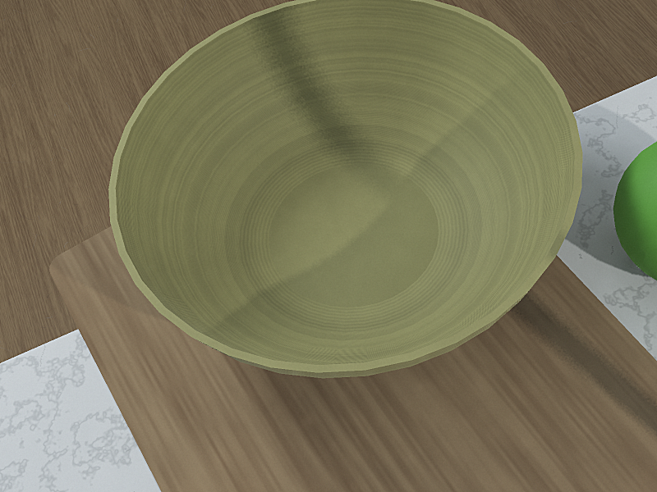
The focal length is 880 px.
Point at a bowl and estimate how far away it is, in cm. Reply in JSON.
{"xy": [346, 184], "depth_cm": 42.9}
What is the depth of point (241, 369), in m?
0.387
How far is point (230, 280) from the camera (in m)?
0.397
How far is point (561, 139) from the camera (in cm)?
36.6
